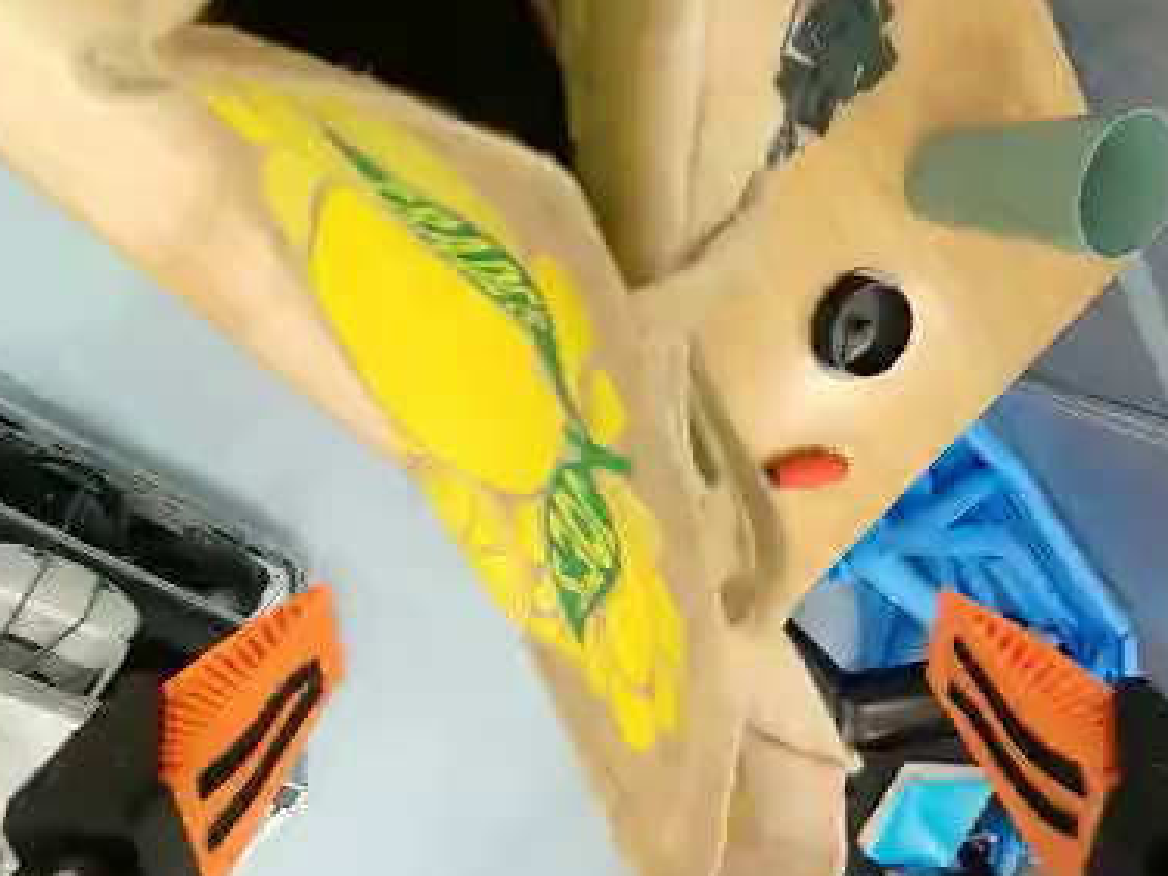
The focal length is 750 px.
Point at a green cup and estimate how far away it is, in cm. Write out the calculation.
Position in the image: (1042, 181)
Endpoints: (1040, 123), (1053, 247)
Apparent size = √((1053 - 1040)² + (247 - 123)²) = 125 px
Physical size ≈ 8.0 cm
Depth = focal length · physical size / apparent size = 750 · 8.0 / 125 = 48.0 cm
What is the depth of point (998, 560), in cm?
152.2
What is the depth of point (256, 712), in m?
0.142
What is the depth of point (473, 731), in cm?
147.3
